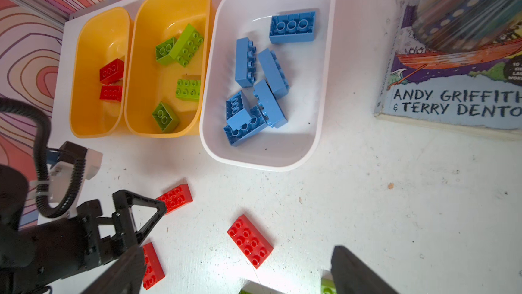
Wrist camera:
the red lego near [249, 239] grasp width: 4 cm
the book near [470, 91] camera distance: 21 cm
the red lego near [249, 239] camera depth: 29 cm
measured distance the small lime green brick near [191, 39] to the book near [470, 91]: 38 cm
